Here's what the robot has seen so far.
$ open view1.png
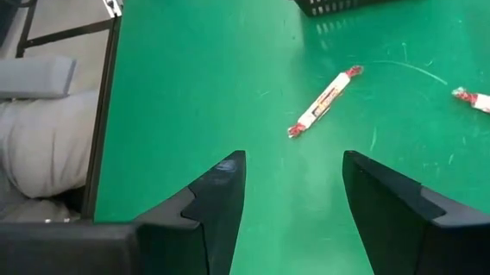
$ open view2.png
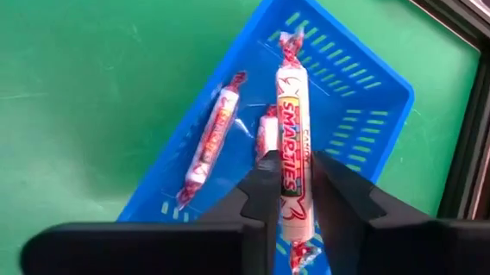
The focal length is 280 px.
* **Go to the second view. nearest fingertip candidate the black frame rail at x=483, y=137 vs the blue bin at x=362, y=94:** the blue bin
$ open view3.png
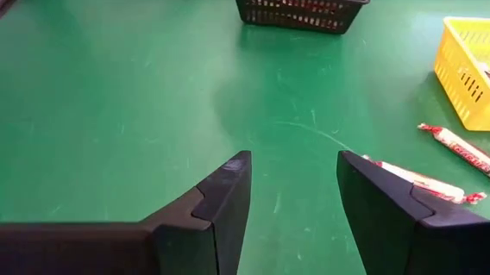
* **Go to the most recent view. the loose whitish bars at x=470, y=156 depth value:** 23cm
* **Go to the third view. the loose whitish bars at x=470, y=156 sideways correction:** 15cm right
